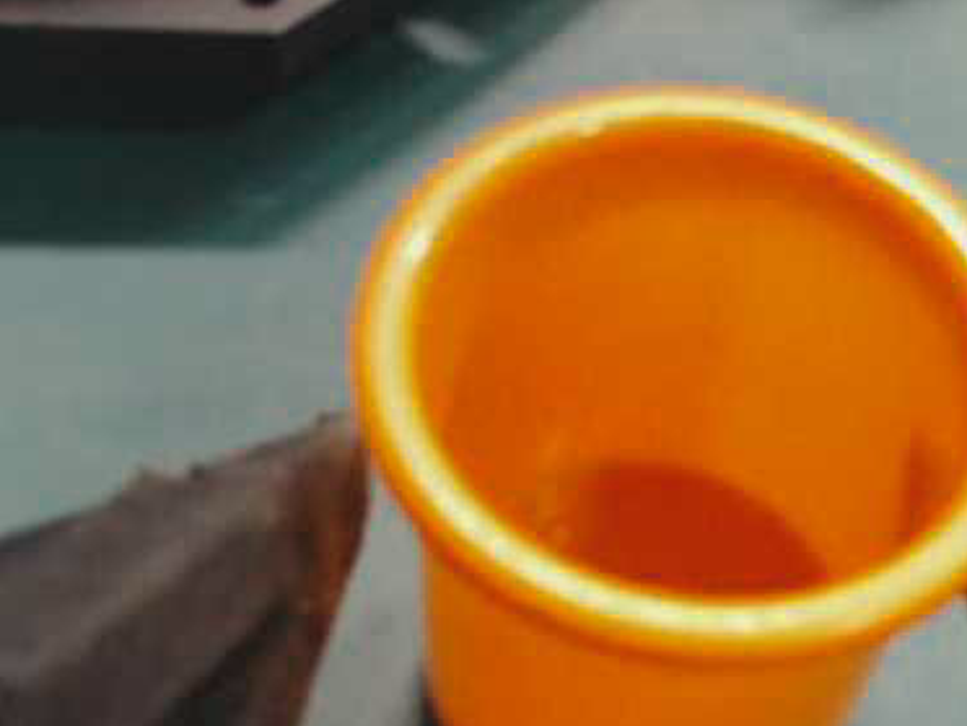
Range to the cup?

I'd estimate 18.0 cm.

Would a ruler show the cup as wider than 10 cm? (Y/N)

N

